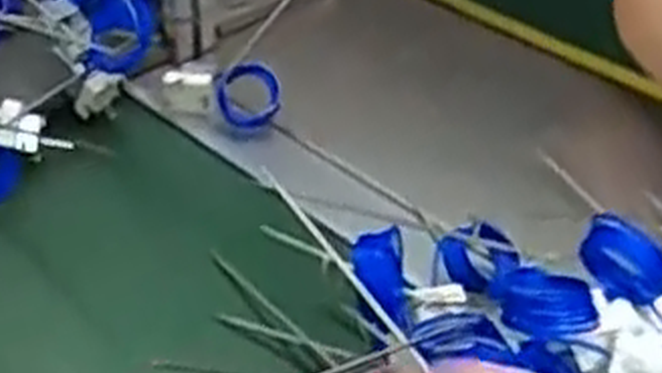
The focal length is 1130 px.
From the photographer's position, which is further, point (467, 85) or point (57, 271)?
point (467, 85)

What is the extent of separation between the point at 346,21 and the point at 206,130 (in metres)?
0.175

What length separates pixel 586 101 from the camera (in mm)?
852

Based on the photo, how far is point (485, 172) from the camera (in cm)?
83.0

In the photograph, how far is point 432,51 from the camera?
2.952 ft

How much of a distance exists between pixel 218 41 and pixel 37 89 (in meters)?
0.180

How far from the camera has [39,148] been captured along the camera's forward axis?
0.781 meters

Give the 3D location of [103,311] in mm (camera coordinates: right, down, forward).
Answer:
(-158, 87, 786)

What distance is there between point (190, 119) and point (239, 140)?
0.048 meters

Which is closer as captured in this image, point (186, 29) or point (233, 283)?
point (233, 283)

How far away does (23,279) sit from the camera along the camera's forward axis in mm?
776

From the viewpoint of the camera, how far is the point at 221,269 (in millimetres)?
764

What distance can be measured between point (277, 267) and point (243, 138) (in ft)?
0.345

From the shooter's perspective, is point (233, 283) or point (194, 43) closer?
point (233, 283)

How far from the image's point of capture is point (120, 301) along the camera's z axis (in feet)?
2.559

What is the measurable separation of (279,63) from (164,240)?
159 millimetres

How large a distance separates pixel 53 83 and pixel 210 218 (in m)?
0.151

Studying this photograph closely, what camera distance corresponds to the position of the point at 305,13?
94.5 cm

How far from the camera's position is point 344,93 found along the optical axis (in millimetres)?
853

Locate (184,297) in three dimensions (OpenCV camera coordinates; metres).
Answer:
(-0.100, 0.076, 0.778)

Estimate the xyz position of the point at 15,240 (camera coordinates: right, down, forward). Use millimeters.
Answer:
(-216, 38, 764)
